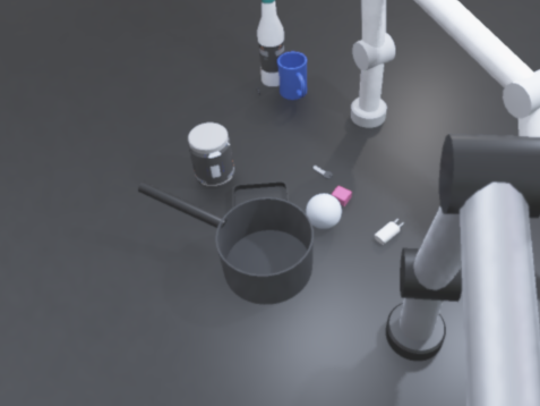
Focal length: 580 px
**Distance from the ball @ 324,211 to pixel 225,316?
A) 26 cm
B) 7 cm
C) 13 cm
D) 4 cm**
A

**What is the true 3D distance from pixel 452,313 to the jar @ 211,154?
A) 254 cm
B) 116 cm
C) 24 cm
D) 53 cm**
D

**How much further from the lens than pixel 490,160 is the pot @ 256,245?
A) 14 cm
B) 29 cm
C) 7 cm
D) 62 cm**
D

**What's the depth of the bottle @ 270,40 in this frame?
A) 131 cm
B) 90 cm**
A

